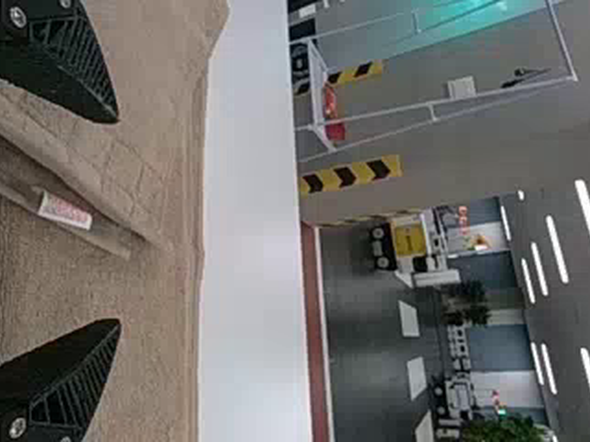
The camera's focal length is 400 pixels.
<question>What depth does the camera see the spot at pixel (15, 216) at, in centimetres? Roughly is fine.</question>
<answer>19 cm.</answer>
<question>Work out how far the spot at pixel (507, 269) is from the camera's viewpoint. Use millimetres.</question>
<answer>12289 mm.</answer>
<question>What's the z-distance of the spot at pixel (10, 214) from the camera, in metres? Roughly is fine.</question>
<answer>0.19 m.</answer>
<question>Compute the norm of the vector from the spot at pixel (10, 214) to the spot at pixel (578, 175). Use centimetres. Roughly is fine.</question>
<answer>286 cm.</answer>
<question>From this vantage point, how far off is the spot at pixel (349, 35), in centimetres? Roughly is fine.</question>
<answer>242 cm.</answer>
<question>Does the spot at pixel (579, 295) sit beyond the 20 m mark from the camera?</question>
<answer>No.</answer>
